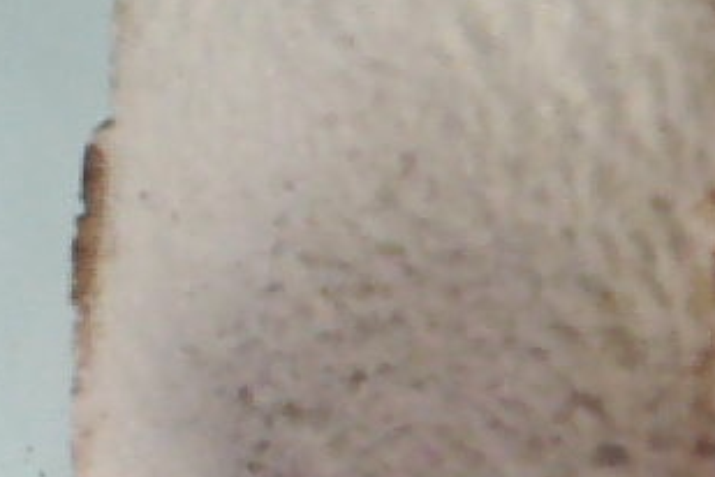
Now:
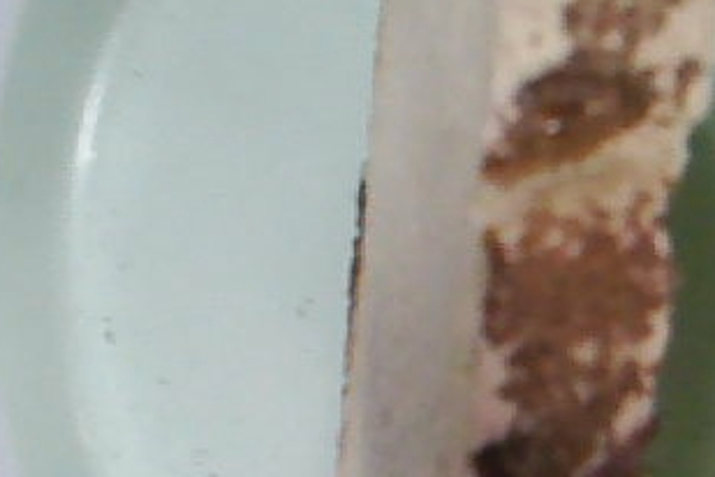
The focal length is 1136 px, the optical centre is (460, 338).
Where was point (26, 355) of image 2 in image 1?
out of view
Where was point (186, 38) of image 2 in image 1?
out of view
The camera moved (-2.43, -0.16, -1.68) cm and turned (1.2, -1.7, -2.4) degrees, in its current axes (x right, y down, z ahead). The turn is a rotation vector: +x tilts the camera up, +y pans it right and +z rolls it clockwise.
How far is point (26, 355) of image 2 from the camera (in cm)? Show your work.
Same point in image 1: out of view, so can't triangulate
Depth ≈ 26.6 cm
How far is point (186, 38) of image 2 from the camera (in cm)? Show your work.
Same point in image 1: out of view, so can't triangulate
Depth ≈ 24.2 cm
